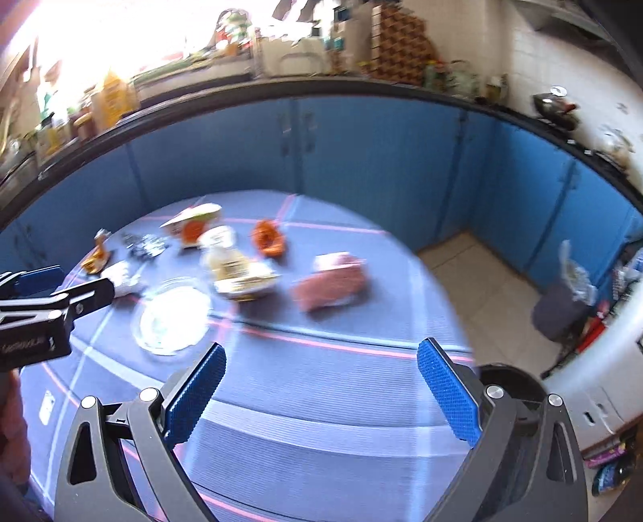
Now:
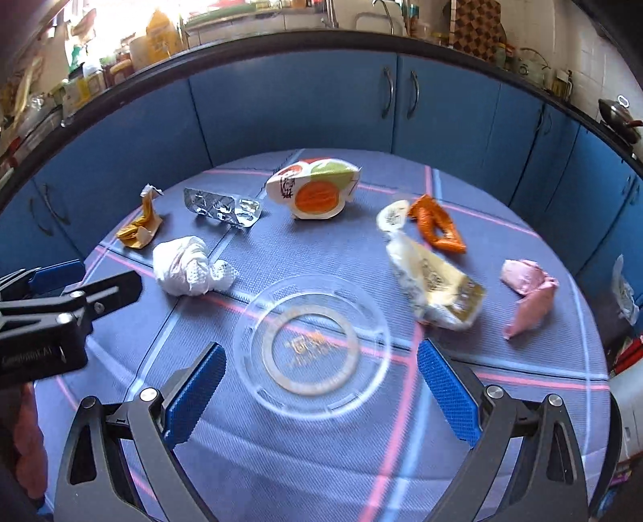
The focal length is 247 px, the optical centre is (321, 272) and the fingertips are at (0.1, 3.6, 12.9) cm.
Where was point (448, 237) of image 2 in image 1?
[274, 245]
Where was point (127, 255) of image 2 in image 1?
[88, 278]
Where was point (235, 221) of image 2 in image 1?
[149, 252]
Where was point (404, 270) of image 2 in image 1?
[210, 266]
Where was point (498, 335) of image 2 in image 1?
[295, 309]
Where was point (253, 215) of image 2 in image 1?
[162, 247]
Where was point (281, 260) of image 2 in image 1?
[170, 272]
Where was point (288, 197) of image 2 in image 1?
[178, 233]
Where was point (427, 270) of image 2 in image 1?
[236, 267]
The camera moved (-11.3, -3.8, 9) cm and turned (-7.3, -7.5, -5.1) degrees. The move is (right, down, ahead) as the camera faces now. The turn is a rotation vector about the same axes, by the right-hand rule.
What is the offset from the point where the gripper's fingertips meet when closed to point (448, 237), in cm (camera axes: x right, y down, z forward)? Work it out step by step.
Same point in image 1: (274, 245)
Lens distortion: too large to triangulate
Depth ≈ 17.6 cm
Right of the camera ≈ 10.1 cm
Down from the camera ≈ -2.8 cm
From the fingertips = (right, down, depth) − fingertips = (10.1, -2.8, 17.6) − (0.1, 3.6, 12.9) = (10.0, -6.4, 4.7) cm
Is that point where the fingertips would close? no
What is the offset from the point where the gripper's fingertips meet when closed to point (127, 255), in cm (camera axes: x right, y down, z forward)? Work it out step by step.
Same point in image 1: (88, 278)
Lens distortion: too large to triangulate
Depth ≈ 19.7 cm
Right of the camera ≈ -20.0 cm
Down from the camera ≈ -1.7 cm
From the fingertips = (right, down, depth) − fingertips = (-20.0, -1.7, 19.7) − (0.1, 3.6, 12.9) = (-20.1, -5.3, 6.8) cm
Is that point where the fingertips would close? no
